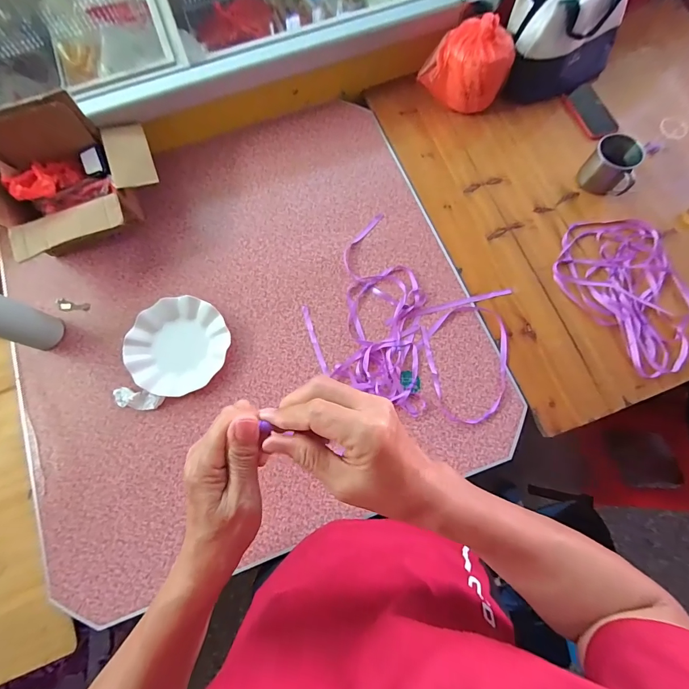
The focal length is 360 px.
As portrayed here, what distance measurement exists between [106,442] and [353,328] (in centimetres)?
48.1

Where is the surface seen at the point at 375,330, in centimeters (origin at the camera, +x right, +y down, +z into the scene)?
(5.7, -2.6, 67.8)

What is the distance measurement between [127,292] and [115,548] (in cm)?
45.3

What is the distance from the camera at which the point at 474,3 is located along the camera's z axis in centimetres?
72.9

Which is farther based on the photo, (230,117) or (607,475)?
(607,475)

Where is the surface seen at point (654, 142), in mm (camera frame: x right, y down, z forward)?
(669, -438, 783)

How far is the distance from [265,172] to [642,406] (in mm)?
1185

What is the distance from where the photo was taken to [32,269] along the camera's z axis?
70.5 centimetres

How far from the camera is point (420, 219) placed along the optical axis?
2.410 feet

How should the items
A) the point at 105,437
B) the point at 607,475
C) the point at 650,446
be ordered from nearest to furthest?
the point at 105,437
the point at 650,446
the point at 607,475

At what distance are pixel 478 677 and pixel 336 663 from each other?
0.324 feet

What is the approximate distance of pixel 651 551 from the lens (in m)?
1.213

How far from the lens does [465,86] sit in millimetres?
729

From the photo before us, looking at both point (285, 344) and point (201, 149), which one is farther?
point (201, 149)

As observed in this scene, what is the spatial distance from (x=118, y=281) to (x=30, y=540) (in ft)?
1.560

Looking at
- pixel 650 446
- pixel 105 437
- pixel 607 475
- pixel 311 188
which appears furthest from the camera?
pixel 607 475

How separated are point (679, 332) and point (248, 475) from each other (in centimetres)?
81.0

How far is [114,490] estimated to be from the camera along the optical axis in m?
0.605

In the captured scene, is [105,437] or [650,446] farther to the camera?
[650,446]

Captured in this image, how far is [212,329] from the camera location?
663 mm

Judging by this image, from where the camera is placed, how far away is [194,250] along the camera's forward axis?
2.353 ft

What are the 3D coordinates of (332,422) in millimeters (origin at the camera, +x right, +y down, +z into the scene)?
(-8, 51, 236)

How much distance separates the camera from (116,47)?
0.777 metres
